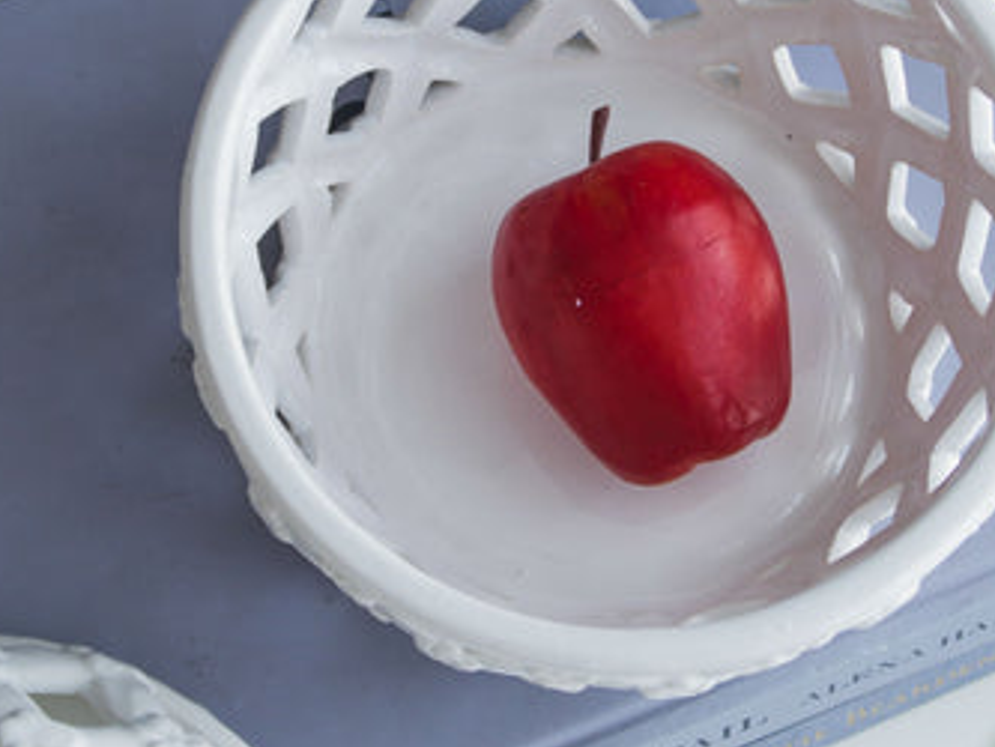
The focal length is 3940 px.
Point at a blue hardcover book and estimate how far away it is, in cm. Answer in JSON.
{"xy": [150, 509], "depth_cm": 92.2}
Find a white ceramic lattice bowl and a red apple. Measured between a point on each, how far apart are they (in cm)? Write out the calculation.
White ceramic lattice bowl: at (497, 112), depth ≈ 92.3 cm
Red apple: at (649, 309), depth ≈ 83.9 cm
Gap in the image plane ≈ 5.4 cm
Depth gap = 92.3 − 83.9 = 8.4 cm
Total distance = √(gap in the image plane² + depth gap²) = √(5.4² + 8.4²) = 10.0 cm
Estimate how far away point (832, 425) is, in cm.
89.4
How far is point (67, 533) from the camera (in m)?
0.921
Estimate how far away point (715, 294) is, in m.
0.842
